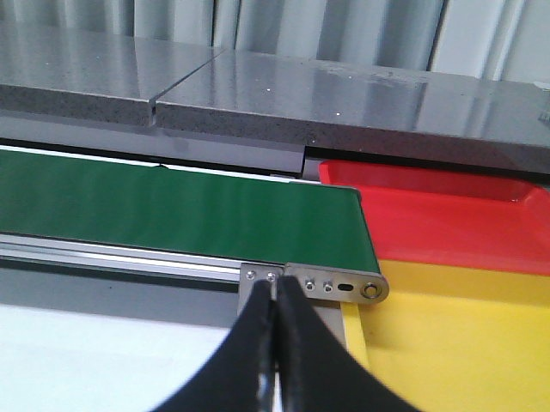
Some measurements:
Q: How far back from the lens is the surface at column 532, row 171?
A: about 60.3 centimetres
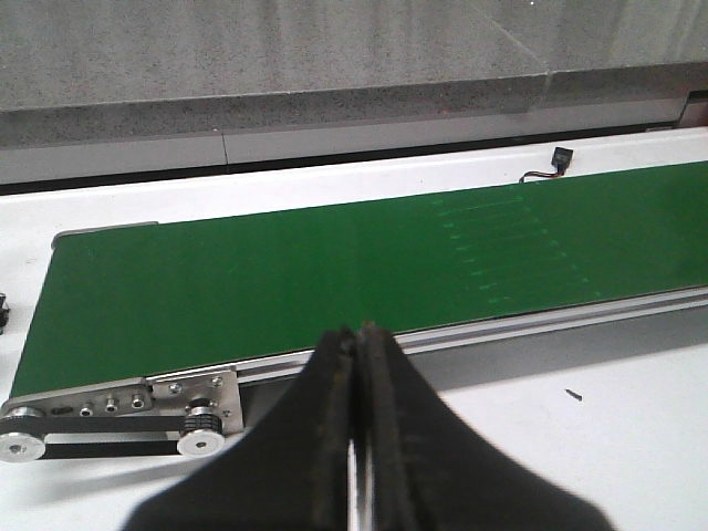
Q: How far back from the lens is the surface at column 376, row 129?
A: about 63.7 centimetres
